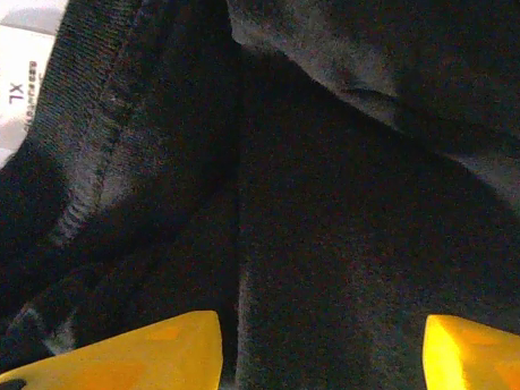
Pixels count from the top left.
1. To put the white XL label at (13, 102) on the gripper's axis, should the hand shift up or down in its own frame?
Move the gripper up.
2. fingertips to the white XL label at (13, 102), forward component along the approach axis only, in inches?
Approx. 1.5 in.
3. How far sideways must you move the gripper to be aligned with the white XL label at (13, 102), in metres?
My estimate is 0.078 m left.
